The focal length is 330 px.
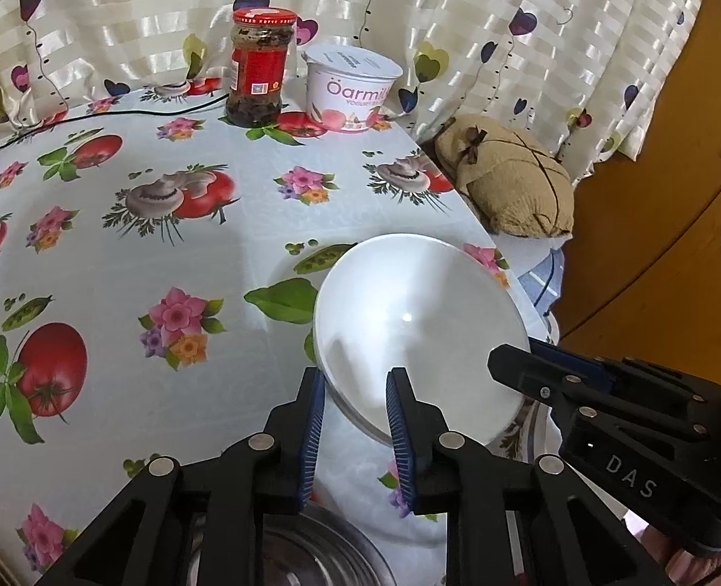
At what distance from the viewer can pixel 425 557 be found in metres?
0.144

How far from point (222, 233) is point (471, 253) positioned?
213mm

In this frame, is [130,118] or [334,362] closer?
[334,362]

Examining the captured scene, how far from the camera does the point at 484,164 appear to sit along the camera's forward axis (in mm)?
491

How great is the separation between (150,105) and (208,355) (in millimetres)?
360

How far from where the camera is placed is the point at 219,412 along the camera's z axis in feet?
0.541

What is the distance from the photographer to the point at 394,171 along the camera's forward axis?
334mm

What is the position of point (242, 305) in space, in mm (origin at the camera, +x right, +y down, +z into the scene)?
(-76, 8, 205)

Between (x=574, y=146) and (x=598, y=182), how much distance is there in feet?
0.458

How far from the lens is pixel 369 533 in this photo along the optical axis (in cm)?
14.7

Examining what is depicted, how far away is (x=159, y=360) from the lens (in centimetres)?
17.0

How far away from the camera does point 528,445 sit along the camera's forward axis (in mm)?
150

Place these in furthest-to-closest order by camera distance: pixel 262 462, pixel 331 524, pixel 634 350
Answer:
1. pixel 634 350
2. pixel 331 524
3. pixel 262 462

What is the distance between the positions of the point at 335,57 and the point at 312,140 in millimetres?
107

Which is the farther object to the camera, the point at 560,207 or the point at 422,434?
the point at 560,207

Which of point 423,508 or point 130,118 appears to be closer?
point 423,508

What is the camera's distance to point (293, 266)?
0.761ft

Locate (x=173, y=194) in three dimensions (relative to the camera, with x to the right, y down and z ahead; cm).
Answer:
(-15.9, -8.4, 24.2)

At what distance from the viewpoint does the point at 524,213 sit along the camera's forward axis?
18.98 inches

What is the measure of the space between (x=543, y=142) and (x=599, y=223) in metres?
0.265

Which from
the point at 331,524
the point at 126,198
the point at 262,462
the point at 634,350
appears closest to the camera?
the point at 262,462

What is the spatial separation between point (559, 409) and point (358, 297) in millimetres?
103

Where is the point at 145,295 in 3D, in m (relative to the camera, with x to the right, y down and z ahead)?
(-0.144, 0.001, 0.189)
